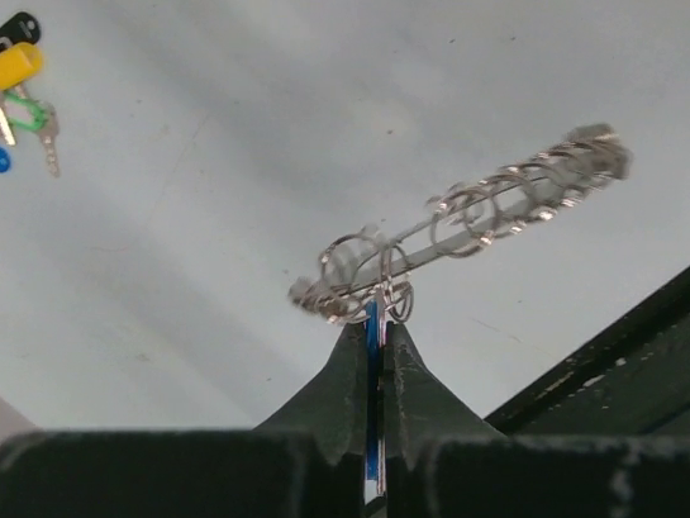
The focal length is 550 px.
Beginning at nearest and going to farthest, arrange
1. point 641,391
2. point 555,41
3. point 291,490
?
point 291,490 < point 555,41 < point 641,391

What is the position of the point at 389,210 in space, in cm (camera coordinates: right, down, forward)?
(3.2, -3.4, 38.7)

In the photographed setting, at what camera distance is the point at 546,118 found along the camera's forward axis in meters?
0.336

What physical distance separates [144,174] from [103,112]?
0.053 m

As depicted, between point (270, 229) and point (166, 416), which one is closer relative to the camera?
point (270, 229)

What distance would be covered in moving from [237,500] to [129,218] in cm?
45.1

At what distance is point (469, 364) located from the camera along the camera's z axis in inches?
16.34

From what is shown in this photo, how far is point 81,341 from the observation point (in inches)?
20.25

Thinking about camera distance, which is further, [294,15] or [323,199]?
[323,199]

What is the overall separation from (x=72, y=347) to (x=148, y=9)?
31.1 centimetres

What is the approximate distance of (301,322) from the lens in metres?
0.442

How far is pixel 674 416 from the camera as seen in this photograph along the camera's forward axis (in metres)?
0.377

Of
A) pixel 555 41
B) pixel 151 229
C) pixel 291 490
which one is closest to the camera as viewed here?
pixel 291 490

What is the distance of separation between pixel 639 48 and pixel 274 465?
0.354 meters

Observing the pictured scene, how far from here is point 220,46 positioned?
1.235ft

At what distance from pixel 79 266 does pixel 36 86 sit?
147mm

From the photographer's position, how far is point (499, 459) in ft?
0.107

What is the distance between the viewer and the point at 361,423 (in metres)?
0.082

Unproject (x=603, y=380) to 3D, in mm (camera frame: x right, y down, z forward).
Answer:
(190, 89, 386)

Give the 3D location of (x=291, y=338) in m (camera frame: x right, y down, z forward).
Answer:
(-0.043, 0.065, 0.450)

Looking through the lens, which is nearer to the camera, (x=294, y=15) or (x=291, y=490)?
(x=291, y=490)

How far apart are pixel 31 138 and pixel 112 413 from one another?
10.32 inches

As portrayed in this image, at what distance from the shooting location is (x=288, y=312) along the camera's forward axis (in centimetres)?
44.2
